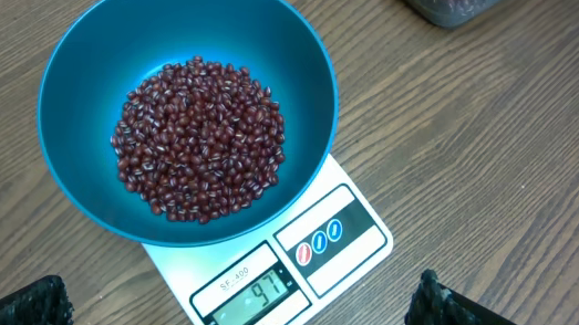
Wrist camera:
I need to center on the blue bowl at (178, 16). Shift left or right?

Relative to my fingers, the blue bowl at (178, 16) is on my left.

tool tip to the scale at (251, 283), distance please

Measured from the fingertips, the scale at (251, 283) is 6.5 inches away.

How far must the end effector move forward until its tips are level with the blue bowl at (178, 16)?

Along the gripper's pointing direction, the blue bowl at (178, 16) lies ahead of the fingertips by 7.8 inches.

